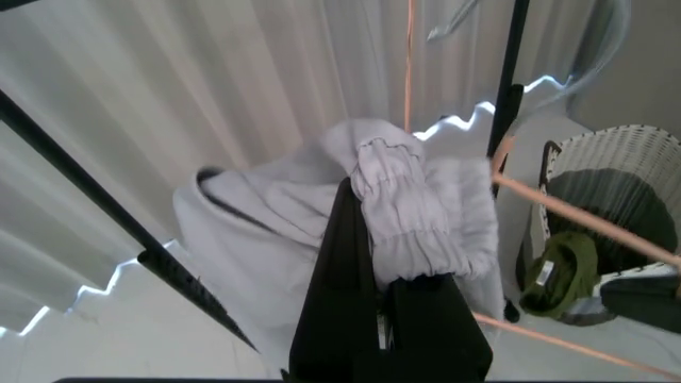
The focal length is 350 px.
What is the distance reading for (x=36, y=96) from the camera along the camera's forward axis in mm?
934

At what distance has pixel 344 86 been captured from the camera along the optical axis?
1.285 m

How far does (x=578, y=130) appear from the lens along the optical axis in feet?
5.122

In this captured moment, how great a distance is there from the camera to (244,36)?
1.075 meters

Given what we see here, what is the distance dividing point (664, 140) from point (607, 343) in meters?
0.597

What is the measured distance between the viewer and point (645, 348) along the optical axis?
986 millimetres

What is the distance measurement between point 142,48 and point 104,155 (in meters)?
0.388

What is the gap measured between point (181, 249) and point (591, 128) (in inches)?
74.72

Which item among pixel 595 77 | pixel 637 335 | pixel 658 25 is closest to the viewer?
pixel 637 335

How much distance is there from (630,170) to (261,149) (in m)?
1.237

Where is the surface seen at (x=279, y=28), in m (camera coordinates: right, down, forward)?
(-0.194, -0.527, 1.098)

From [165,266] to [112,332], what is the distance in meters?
1.008

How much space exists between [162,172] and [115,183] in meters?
0.161

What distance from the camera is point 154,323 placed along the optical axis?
1.314m

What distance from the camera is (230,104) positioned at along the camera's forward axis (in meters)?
1.201

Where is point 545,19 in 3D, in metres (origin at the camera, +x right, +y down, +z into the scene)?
(0.899, -0.757, 1.494)

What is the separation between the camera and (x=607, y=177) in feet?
3.447

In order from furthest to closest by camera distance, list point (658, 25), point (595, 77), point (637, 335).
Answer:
point (595, 77), point (658, 25), point (637, 335)

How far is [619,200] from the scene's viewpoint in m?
1.070

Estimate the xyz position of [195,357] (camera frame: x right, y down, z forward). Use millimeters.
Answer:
(-510, 586, 1202)

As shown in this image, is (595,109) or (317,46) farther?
(595,109)

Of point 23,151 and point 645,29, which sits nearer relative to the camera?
point 23,151

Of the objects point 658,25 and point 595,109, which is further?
point 595,109
